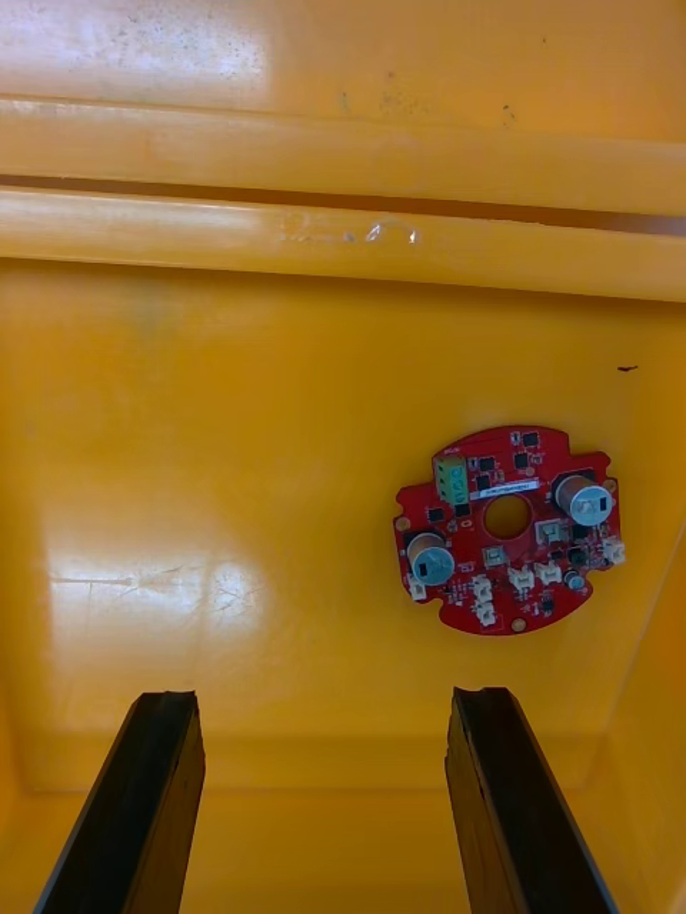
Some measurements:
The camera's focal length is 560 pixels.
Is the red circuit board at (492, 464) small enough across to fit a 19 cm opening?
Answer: Yes.
